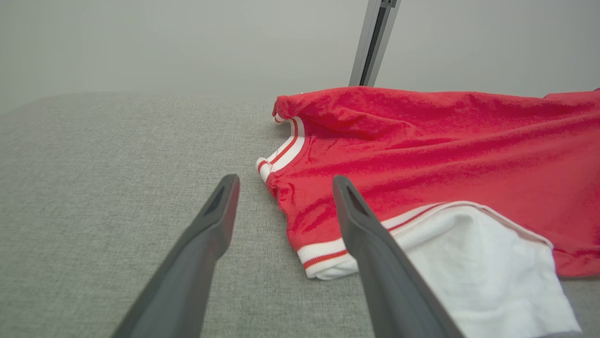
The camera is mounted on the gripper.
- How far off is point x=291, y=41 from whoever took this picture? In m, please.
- 0.567 metres
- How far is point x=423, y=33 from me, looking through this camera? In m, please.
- 0.582 metres
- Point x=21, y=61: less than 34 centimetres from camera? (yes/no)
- no
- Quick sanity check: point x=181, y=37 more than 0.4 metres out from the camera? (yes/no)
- yes
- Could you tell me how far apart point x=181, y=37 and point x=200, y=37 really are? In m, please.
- 0.043 metres
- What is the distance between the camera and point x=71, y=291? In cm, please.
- 12.7 centimetres
